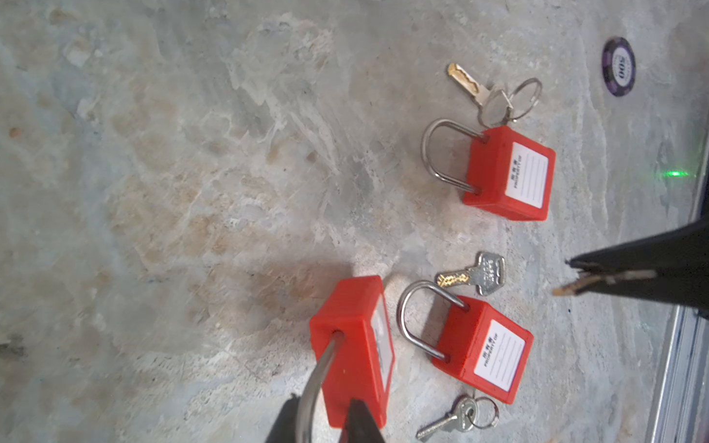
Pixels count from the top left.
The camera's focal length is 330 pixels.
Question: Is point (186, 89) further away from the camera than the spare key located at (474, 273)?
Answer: No.

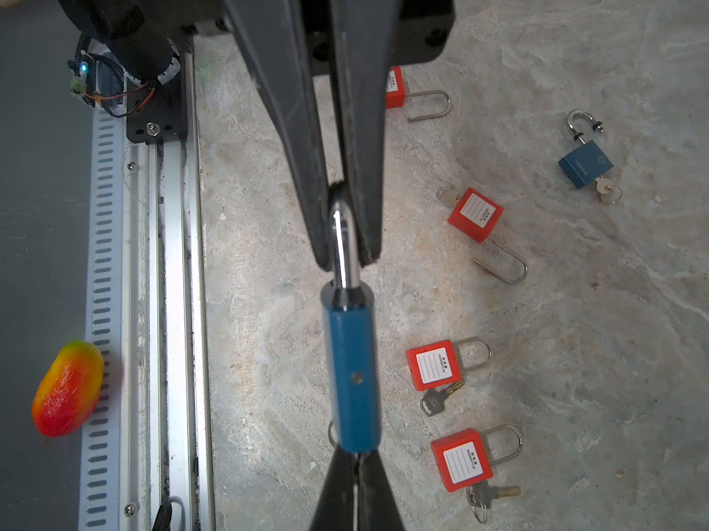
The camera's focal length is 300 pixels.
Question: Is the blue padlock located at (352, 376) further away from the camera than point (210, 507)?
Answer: No.

